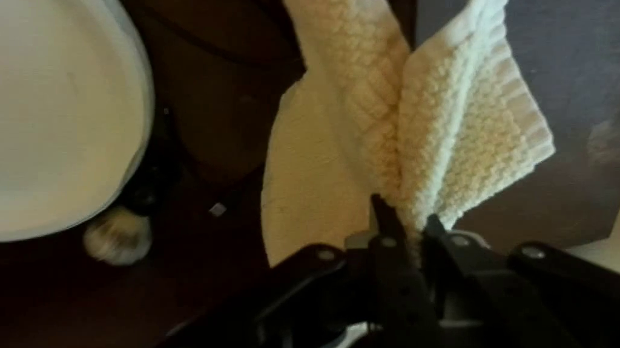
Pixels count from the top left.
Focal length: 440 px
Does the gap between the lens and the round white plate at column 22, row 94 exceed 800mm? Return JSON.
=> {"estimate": false}
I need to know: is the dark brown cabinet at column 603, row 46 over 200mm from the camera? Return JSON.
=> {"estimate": true}
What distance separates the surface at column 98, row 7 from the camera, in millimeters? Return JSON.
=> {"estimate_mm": 304}
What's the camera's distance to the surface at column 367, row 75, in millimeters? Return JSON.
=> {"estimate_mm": 144}
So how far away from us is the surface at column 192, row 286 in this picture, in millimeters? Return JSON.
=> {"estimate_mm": 433}
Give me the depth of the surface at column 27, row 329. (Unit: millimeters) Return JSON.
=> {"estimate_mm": 391}
